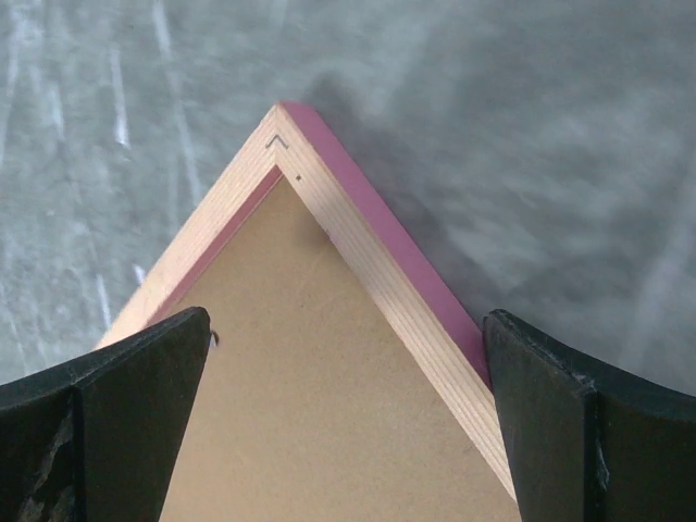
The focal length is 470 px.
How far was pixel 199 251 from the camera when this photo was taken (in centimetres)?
20.7

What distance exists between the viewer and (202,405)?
0.24 meters

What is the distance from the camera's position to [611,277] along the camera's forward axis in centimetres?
13.5

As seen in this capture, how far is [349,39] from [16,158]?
0.832 ft

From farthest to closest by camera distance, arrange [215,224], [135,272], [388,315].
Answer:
[135,272]
[215,224]
[388,315]

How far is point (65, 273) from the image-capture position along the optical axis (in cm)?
29.8

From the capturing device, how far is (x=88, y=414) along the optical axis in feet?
0.28

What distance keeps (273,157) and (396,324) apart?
0.07 metres

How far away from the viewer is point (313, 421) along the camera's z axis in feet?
0.66

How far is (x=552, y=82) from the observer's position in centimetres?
13.5

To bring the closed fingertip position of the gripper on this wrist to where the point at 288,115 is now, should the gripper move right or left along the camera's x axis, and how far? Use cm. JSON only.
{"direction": "left", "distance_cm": 2.0}

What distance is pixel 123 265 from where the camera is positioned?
264 mm

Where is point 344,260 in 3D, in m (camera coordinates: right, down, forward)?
(-0.001, 0.000, 0.176)

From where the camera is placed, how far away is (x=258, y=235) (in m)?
0.20

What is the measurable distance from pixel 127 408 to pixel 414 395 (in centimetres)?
10.2

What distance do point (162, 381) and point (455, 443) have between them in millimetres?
103

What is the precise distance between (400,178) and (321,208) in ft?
0.10

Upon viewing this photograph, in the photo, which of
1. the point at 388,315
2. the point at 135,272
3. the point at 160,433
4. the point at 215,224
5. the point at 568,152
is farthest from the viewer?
the point at 135,272

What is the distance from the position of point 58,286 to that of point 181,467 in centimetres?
14.2

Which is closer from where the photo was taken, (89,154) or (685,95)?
(685,95)

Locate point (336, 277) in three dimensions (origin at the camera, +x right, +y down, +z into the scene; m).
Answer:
(-0.004, 0.006, 0.180)

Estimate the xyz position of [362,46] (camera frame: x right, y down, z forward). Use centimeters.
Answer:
(0.5, -7.5, 16.4)

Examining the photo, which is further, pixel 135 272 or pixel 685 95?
pixel 135 272

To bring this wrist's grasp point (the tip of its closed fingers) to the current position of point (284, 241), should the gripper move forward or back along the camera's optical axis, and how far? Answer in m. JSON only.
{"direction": "forward", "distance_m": 0.041}

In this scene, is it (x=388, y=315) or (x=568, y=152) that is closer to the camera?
(x=568, y=152)

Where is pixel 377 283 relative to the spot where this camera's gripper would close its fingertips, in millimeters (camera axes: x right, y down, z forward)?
(11, -10, 11)

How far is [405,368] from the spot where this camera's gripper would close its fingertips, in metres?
0.04
